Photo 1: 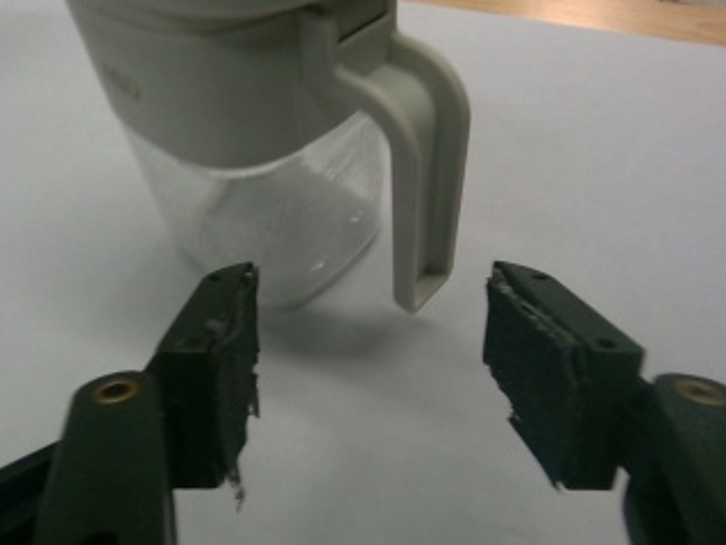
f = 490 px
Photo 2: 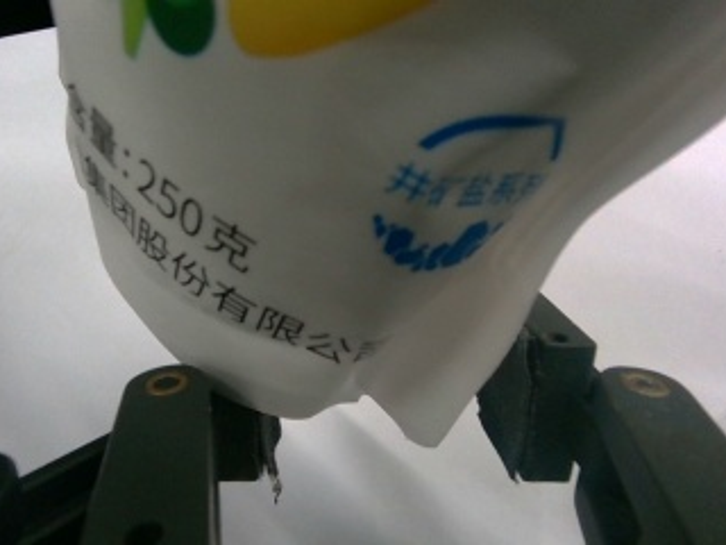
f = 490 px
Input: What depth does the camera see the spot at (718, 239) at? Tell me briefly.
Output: Close to 8.5 inches.
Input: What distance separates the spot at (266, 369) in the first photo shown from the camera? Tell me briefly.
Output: 6.4 inches or so.
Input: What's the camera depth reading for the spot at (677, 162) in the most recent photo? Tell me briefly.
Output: That's 10.2 inches.
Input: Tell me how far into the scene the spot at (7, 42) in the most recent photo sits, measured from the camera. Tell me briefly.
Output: 11.9 inches or so.
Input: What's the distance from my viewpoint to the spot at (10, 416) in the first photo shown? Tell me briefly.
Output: Around 6.0 inches.
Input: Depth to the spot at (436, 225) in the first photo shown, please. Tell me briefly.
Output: I'd say 5.8 inches.
